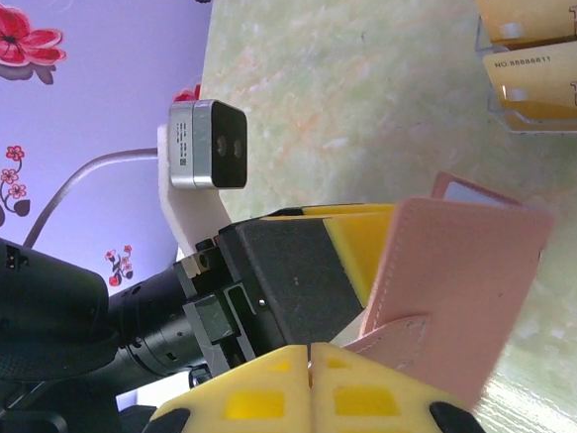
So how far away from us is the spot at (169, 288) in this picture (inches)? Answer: about 7.7 inches
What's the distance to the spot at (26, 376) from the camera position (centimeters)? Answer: about 17.2 centimeters
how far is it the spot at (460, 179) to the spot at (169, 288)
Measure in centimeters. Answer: about 18.6 centimeters
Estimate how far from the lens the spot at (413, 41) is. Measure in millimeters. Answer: about 275 millimeters
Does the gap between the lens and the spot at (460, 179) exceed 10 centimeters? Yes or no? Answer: yes
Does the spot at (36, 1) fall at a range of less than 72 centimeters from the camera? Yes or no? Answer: yes
